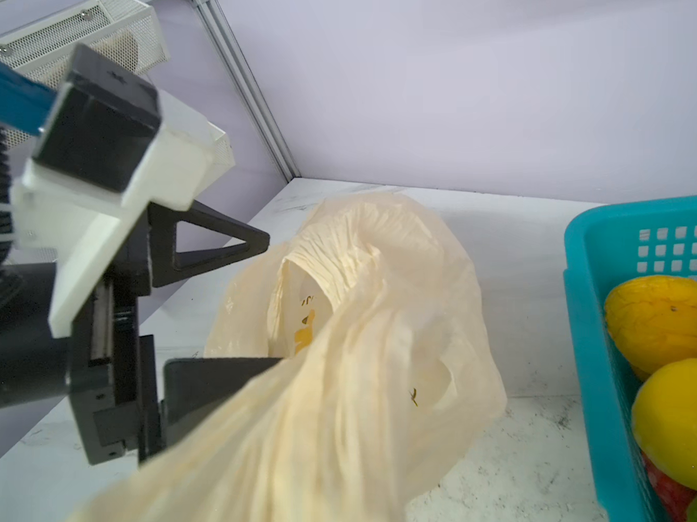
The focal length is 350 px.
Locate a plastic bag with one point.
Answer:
[288, 458]

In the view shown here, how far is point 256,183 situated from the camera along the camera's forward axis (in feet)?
2.54

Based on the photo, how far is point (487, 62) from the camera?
0.41 m

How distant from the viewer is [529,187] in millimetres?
481

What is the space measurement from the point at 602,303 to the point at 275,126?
2.201 feet

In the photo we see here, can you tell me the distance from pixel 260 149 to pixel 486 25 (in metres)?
0.52

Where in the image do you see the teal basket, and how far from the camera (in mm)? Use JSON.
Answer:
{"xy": [586, 323], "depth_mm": 220}

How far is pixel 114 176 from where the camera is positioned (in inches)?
4.32

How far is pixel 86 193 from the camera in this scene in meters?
0.11

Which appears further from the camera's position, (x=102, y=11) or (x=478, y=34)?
(x=102, y=11)

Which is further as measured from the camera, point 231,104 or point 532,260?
point 231,104

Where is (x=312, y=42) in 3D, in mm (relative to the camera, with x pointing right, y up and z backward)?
(-58, 328, -549)

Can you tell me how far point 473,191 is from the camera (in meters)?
0.54

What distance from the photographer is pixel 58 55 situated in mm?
395

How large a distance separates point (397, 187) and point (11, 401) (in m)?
0.55

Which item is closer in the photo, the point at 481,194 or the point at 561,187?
the point at 561,187

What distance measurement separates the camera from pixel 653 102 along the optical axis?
340 millimetres

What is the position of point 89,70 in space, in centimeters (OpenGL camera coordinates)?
(-7.5, 5.2, -10.0)

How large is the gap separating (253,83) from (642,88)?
628 millimetres
